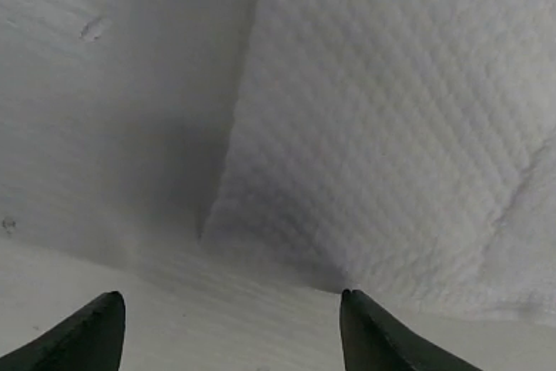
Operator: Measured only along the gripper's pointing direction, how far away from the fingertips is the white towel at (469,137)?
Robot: 0.9 in
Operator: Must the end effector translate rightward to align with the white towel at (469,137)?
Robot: Yes
